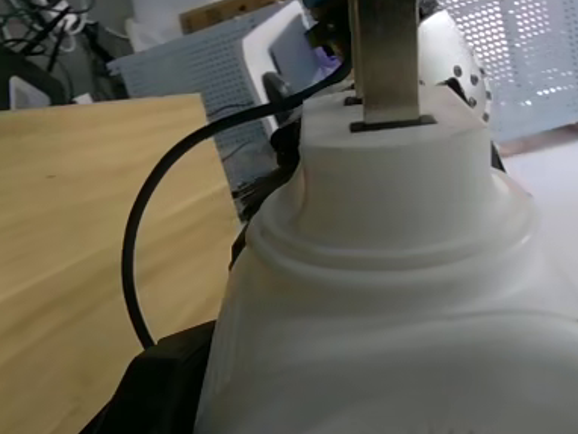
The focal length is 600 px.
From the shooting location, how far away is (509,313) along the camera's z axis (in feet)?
0.201

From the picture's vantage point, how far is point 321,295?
0.221 feet

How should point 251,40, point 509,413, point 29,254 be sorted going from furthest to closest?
1. point 251,40
2. point 29,254
3. point 509,413

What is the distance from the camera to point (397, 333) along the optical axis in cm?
6.2

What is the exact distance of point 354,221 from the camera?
67mm

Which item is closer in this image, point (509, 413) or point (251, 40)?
point (509, 413)

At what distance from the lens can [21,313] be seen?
33.4cm

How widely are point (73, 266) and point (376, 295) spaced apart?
1.153 ft

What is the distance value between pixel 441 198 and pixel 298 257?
1.8 cm

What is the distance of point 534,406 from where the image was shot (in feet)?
0.198

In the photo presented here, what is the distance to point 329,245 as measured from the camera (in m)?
0.069

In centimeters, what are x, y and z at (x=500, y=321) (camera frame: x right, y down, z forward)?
(2.3, 1.1, 6.1)

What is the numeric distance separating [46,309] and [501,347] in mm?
336

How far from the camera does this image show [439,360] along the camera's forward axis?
6.0 cm

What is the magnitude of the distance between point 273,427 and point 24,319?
309 millimetres

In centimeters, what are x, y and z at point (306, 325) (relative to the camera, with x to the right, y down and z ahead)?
(0.2, 1.2, 6.6)

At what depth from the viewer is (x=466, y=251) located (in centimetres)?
6.4

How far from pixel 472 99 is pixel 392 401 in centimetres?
26.9

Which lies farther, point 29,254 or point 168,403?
point 29,254

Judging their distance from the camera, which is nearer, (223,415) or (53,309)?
(223,415)

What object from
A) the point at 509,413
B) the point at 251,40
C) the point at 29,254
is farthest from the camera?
the point at 251,40

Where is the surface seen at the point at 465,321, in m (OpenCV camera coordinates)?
(0.019, 0.011, 0.061)

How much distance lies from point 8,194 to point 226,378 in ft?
1.060
